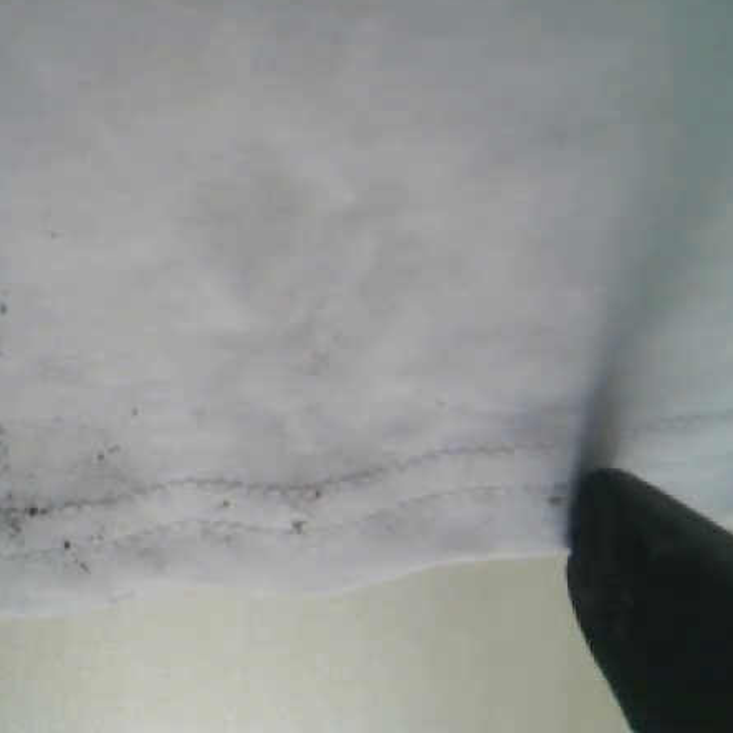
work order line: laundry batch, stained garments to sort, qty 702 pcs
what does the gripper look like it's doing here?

it seems to be handling a stained piece of white cloth near its stitched edge.

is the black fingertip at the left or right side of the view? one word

right

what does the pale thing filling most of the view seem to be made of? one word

fabric

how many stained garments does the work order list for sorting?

702 pcs

